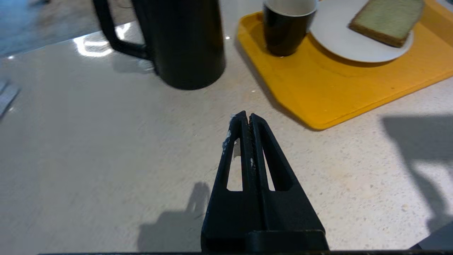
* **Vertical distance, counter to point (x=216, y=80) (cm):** 0.0
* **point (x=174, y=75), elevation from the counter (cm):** 5.2
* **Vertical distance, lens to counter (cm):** 38.6
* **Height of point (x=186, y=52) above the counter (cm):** 10.8
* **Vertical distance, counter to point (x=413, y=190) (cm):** 0.0
